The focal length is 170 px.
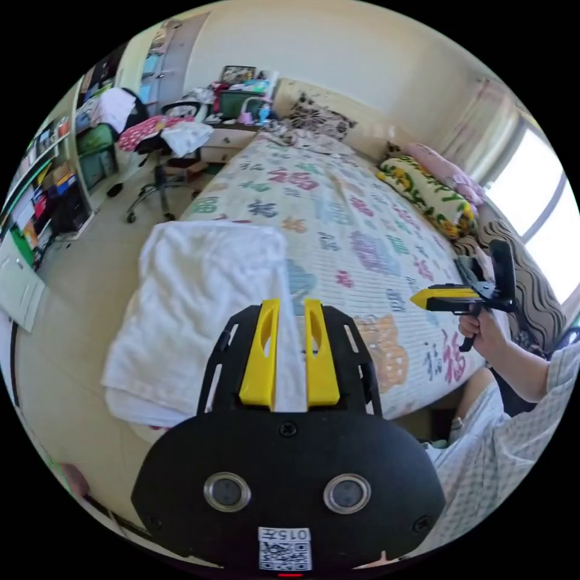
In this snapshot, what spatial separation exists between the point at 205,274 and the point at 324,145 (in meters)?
1.591

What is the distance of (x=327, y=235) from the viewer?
0.555 meters

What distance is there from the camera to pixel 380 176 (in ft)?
3.900

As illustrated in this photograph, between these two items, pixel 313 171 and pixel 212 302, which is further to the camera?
pixel 313 171

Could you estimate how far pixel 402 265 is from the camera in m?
0.600

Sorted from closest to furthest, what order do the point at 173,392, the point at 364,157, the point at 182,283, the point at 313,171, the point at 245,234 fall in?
the point at 173,392
the point at 182,283
the point at 245,234
the point at 313,171
the point at 364,157

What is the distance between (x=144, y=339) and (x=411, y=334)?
692mm

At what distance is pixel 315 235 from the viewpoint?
540mm

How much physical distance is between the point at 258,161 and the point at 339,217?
0.584 m

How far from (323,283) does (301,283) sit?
0.064m

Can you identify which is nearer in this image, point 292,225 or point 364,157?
point 292,225

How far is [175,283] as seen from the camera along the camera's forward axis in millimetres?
325

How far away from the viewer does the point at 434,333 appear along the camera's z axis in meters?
0.473

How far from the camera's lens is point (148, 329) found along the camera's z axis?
0.265 m

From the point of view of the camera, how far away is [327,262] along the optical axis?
0.493 metres

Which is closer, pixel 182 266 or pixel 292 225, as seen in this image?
pixel 182 266

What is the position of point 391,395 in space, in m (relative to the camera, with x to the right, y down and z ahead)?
(0.250, 0.255, 0.347)

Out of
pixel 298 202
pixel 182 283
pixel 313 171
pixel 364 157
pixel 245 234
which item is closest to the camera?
pixel 182 283

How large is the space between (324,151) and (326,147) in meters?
0.106

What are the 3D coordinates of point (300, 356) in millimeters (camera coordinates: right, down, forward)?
(13, 116, 315)

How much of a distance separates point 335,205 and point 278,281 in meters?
0.515

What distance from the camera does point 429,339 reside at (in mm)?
452

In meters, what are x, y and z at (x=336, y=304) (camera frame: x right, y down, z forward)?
(0.107, 0.021, 0.414)
